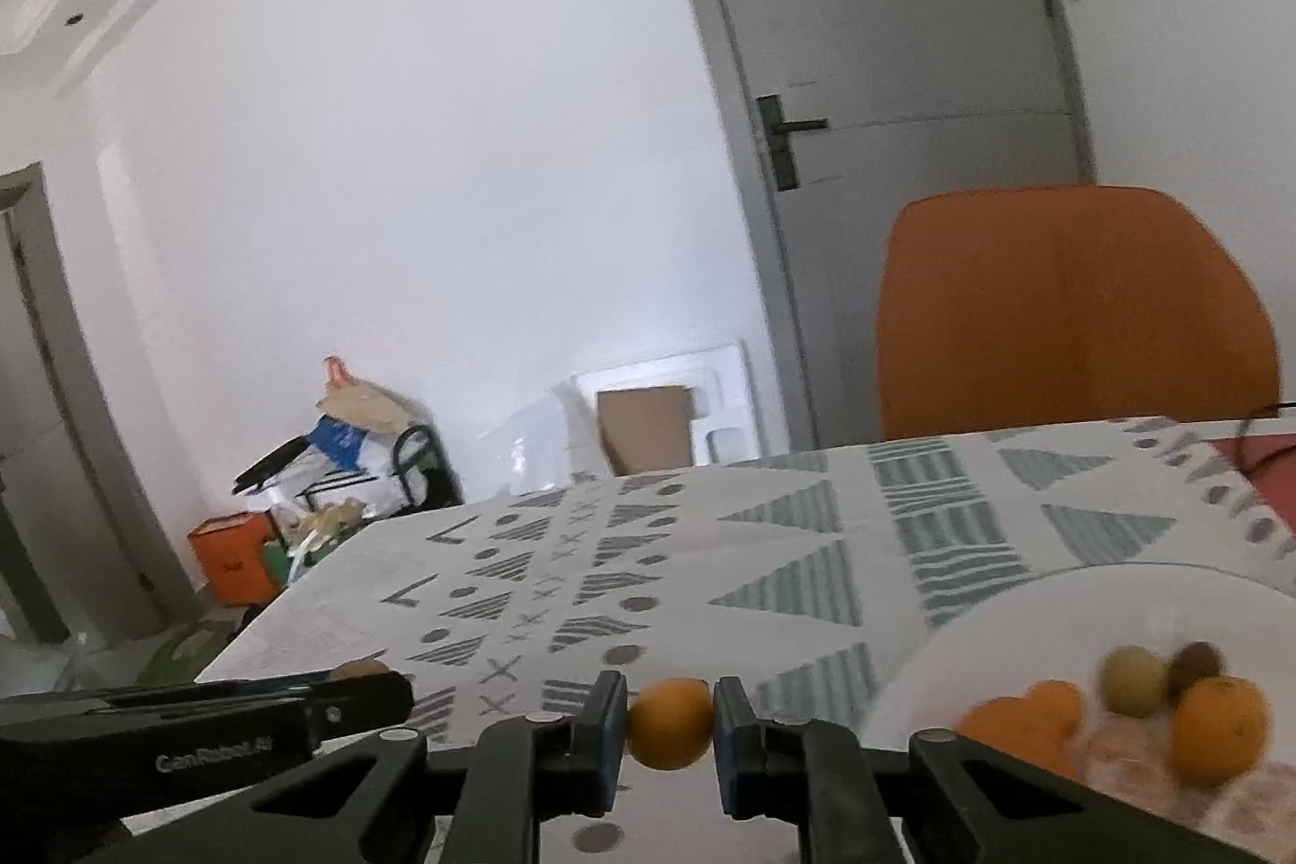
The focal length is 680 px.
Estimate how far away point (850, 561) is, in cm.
33.7
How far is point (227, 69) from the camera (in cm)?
138.5
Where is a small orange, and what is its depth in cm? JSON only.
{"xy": [670, 722], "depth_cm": 11.8}
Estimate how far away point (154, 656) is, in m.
2.033
